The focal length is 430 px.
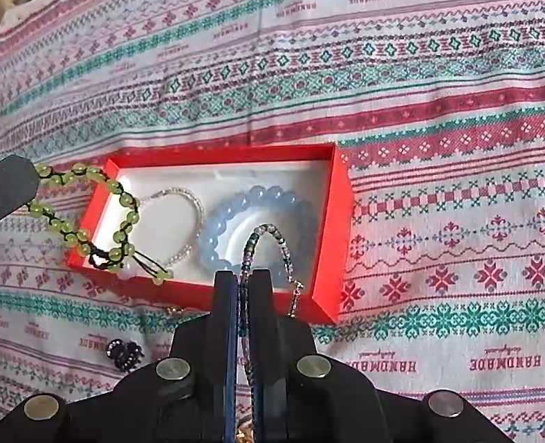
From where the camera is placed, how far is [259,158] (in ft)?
0.890

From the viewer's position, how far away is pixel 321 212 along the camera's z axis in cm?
24.4

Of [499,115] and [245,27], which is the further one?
[245,27]

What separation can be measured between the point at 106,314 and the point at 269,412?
0.266 metres

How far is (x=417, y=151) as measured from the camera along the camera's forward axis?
279mm

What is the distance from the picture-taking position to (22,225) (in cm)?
38.5

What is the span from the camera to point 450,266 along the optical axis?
0.762 feet

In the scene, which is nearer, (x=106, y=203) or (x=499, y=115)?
(x=499, y=115)

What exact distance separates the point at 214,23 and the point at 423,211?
298 millimetres

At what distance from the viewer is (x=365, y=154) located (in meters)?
0.293

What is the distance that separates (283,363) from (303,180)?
0.589 ft

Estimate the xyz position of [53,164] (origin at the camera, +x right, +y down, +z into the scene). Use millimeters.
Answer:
(-239, -58, 420)

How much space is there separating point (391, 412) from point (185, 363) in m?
0.042

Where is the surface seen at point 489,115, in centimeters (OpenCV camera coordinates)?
(15.0, -6.9, 25.9)

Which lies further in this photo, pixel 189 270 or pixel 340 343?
pixel 189 270

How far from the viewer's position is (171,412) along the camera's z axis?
2.95 inches

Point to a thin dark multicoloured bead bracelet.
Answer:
(268, 244)

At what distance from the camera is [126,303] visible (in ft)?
1.040

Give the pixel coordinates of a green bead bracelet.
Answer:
(88, 224)
